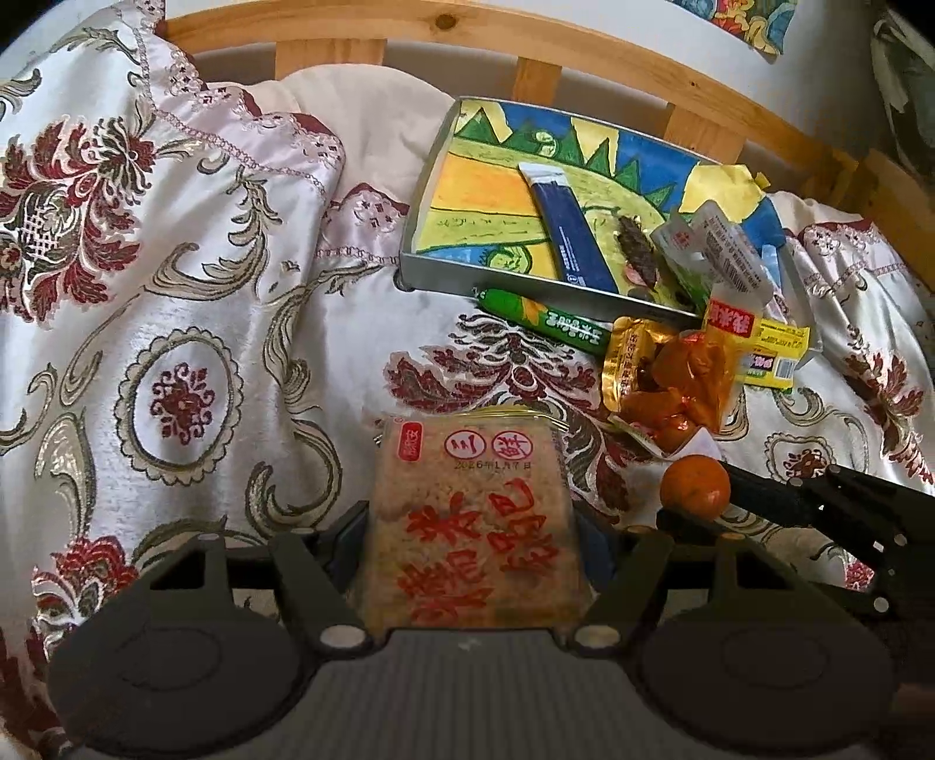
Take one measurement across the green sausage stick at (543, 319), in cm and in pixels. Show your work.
Real span ≈ 9.0 cm
Endpoints: (478, 295), (607, 343)
Apparent span = √((607 − 478)² + (343 − 295)²) = 138 px
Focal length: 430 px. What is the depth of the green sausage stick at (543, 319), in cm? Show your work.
Depth = focal length × real span ÷ apparent span = 430 × 9.0 ÷ 138 = 28.0 cm
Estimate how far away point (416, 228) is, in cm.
30.1
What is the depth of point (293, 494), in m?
0.178
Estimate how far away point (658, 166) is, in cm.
39.0
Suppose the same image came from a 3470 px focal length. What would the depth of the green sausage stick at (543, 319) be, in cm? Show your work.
Depth = focal length × real span ÷ apparent span = 3470 × 9.0 ÷ 138 = 226.3 cm
